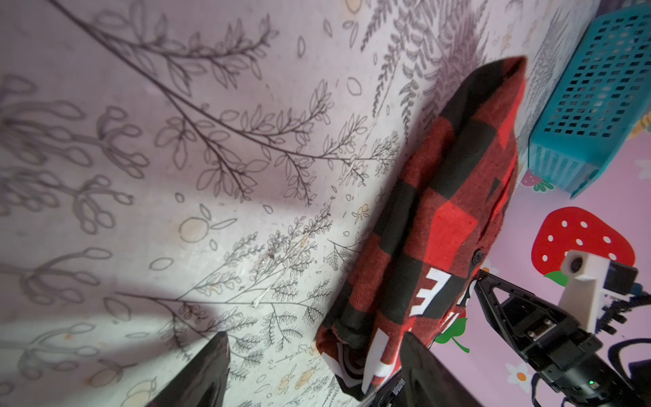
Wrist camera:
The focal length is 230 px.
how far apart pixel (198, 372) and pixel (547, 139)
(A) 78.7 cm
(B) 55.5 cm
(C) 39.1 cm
(B) 55.5 cm
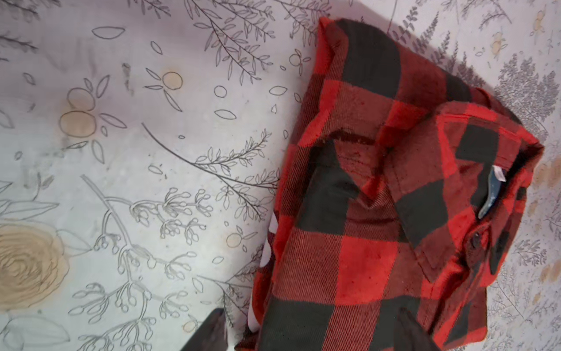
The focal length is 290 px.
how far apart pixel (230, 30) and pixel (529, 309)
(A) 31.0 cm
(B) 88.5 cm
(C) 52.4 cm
(C) 52.4 cm
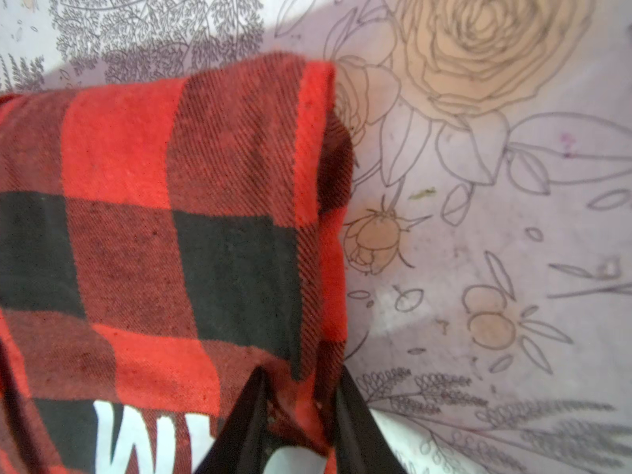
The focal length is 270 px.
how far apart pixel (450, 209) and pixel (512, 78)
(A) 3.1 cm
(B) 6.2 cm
(A) 3.1 cm
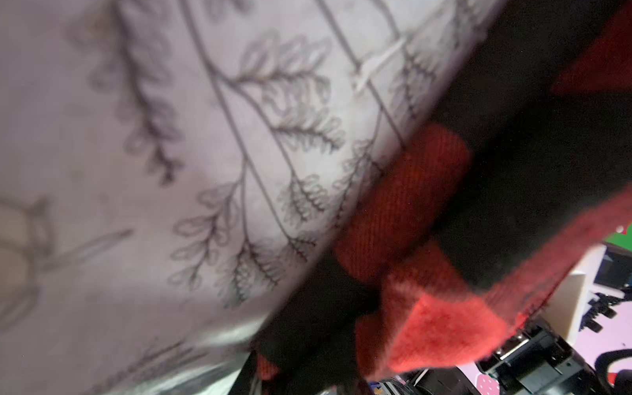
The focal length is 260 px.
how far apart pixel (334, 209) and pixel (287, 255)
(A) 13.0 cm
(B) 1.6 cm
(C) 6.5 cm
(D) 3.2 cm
(B) 1.6 cm
